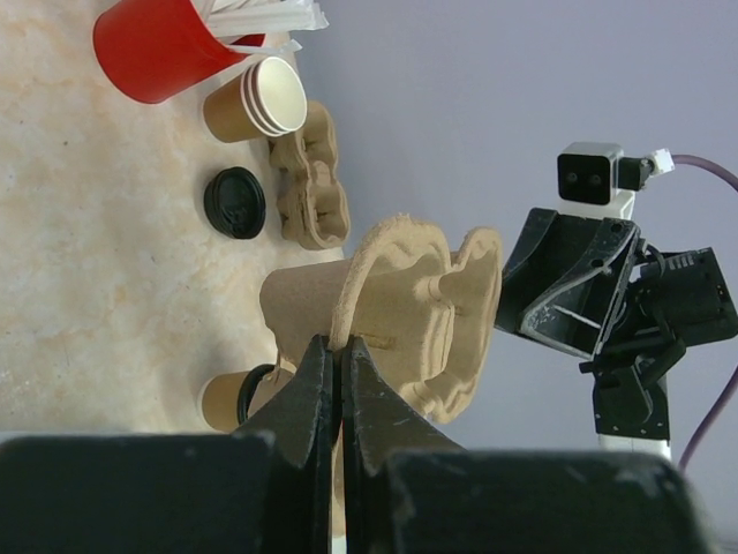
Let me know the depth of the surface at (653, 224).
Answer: 71.8 cm
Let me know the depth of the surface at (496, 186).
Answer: 80.0 cm
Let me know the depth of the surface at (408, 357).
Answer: 19.6 cm
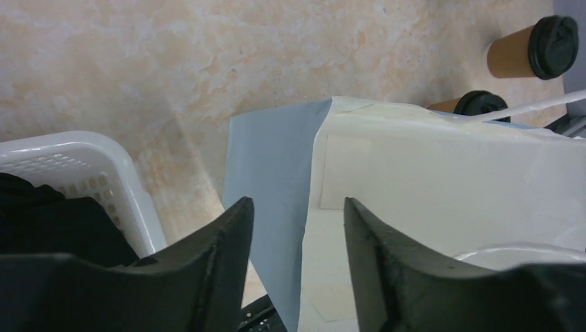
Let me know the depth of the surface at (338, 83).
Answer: 41.9 cm
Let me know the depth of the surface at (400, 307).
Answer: 6.4 cm
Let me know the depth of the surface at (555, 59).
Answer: 42.7 cm
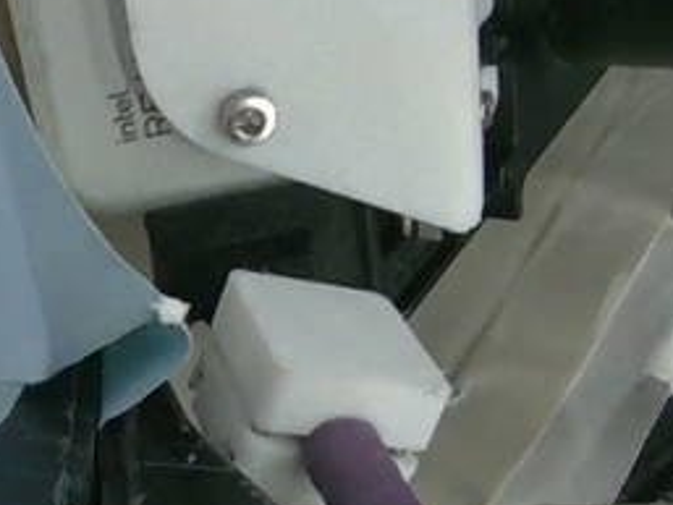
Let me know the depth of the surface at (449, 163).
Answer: 11.8 cm
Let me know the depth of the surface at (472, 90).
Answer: 11.6 cm
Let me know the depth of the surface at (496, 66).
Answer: 16.4 cm
